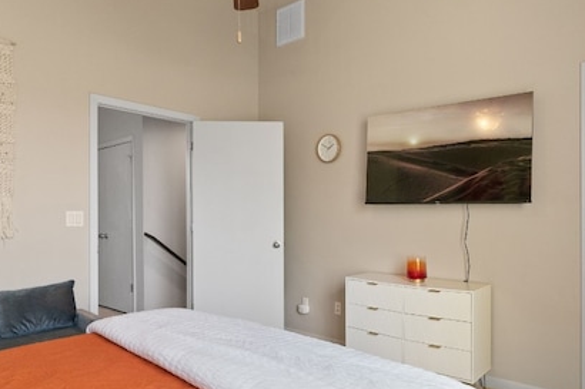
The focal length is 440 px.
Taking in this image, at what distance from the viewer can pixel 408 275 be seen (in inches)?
118

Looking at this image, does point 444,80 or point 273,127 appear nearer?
point 444,80

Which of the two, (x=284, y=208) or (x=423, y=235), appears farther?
(x=284, y=208)

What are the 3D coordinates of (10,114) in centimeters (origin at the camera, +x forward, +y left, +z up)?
(297, 177, 50)

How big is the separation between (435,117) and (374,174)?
65 cm

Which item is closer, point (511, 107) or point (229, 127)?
point (511, 107)

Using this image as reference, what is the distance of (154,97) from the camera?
3.71m

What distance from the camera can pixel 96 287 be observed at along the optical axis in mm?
3335

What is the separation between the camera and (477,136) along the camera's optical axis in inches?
111

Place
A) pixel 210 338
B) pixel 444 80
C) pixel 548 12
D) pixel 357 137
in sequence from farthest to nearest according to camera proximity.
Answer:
pixel 357 137 > pixel 444 80 > pixel 548 12 > pixel 210 338

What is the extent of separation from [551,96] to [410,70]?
41.2 inches

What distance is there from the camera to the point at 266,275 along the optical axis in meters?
3.90

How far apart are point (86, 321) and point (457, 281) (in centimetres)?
245

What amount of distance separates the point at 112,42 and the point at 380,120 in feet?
6.92

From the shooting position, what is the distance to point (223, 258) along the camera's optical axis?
3.90m

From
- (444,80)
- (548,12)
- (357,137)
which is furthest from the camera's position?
(357,137)

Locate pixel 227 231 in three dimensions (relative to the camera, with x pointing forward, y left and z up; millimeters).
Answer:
(3920, 561, -336)

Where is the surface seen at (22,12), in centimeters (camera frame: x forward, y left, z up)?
(307, 173, 118)

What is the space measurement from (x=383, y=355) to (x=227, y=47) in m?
3.09

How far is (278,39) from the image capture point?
4.29 metres

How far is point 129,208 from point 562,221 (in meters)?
4.20

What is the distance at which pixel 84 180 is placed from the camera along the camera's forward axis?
329 centimetres

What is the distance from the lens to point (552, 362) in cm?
247
